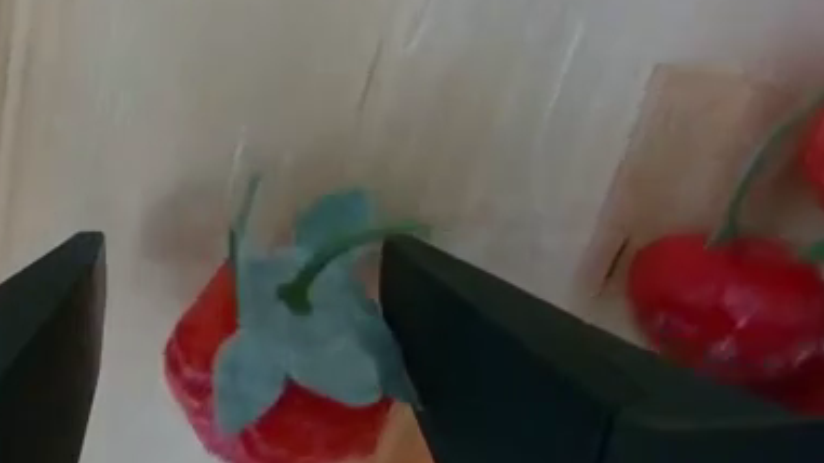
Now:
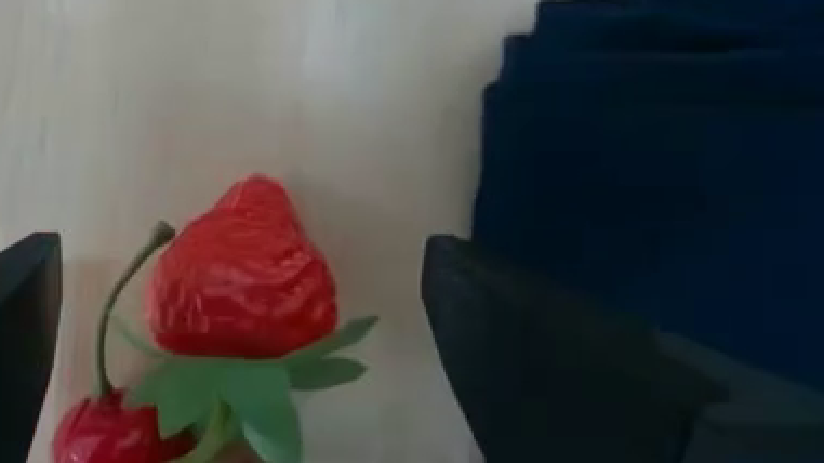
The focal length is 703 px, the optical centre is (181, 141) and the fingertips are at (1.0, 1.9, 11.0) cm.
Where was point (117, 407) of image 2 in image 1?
[758, 261]
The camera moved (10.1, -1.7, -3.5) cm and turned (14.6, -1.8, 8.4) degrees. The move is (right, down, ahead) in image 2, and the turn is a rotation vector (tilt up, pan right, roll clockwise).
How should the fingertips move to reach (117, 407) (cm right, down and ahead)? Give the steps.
Match in image 1: (758, 261)
Lens distortion: small
Without the rotation = (758, 261) rotated by (-14.6, 1.8, -8.4) degrees = (862, 364)
Disparity in x = 862 - 117 = 745 px
Pixels from centre = 862 - 181 = 681 px
Depth = (focal length * move right - pixels from centre * move ahead) / disparity = (703 * 10.1 - 681 * (-3.5)) / 745 = (7100.3 - (-2383.5)) / 745 = 9483.8 / 745 = 12.7 cm
Right of the camera = (x - centre x) * depth / focal length = (117 - 181) * 12.7 / 703 = -1.2 cm
Down from the camera = (y - centre y) * depth / focal length = (407 - 141) * 12.7 / 703 = 4.8 cm
From the fingertips = (right, down, depth) - fingertips = (-1.2, 4.8, 12.7) - (1.0, 1.9, 11.0) = (-2.2, 2.9, 1.7) cm
Between the fingers? no
